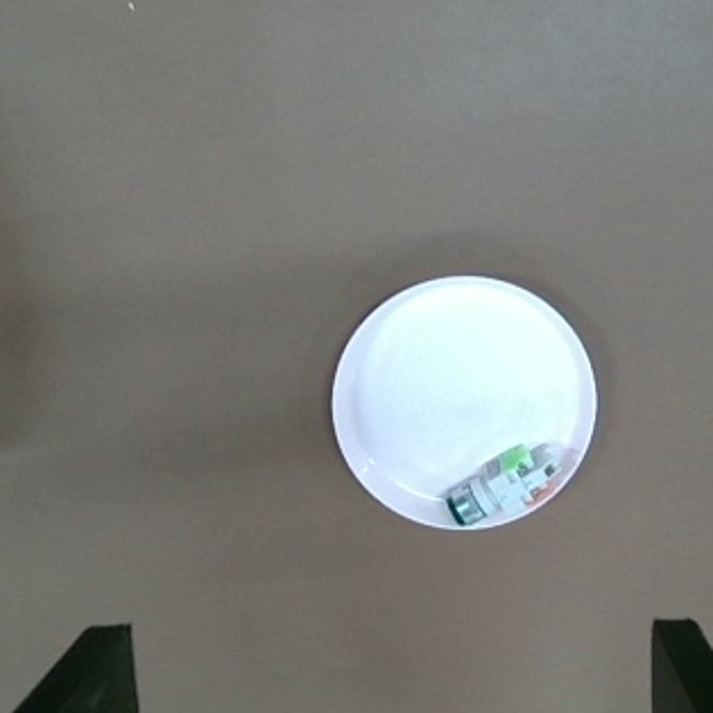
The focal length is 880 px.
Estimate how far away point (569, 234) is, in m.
0.608
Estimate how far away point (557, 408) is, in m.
0.628
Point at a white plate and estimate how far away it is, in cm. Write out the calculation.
Location: (462, 372)
Edges: (333, 402), (596, 402)
Span in the image = 596 - 333 = 263 px
Physical span ~ 18.5 cm
Depth = focal length * physical span / span in the image = 880 * 18.5 / 263 = 61.9 cm
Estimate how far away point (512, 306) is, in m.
0.610
